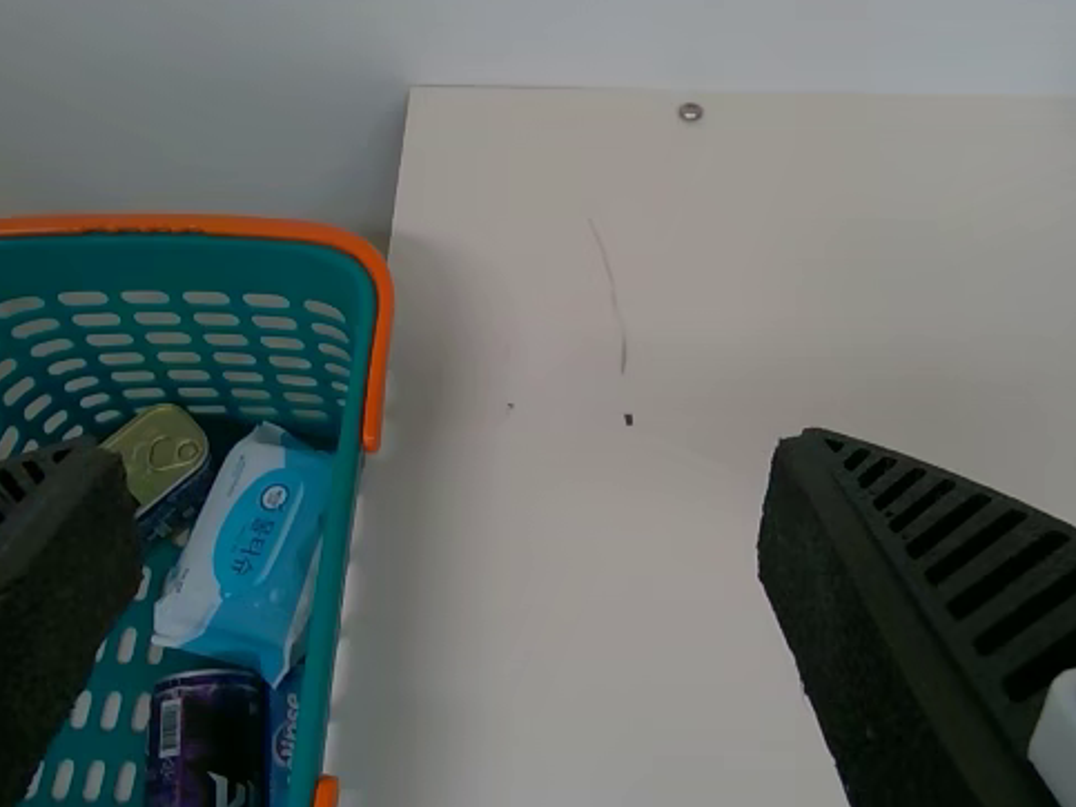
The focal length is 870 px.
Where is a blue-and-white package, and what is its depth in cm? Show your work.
Location: (235, 603)
Opposite edges: (216, 657), (295, 437)
Size in pixels = sqrt((295 - 216)^2 + (657 - 437)^2) = 234 px
True size: about 13.7 cm
Distance = focal length * true size / size in pixels = 870 * 13.7 / 234 = 50.9 cm
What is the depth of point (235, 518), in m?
0.505
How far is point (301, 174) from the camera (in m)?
0.606
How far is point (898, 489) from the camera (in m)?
0.095
